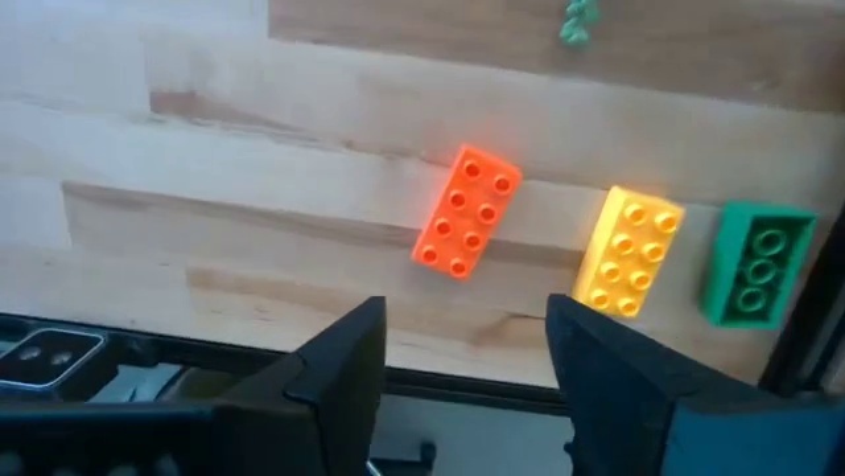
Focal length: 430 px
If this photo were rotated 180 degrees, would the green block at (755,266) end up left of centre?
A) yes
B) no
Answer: A
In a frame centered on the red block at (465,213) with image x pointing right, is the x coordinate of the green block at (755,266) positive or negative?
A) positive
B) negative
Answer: A
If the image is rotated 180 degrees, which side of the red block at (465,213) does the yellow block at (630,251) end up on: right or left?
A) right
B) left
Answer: B
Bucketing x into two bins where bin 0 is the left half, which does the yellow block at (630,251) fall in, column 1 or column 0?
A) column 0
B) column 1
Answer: B
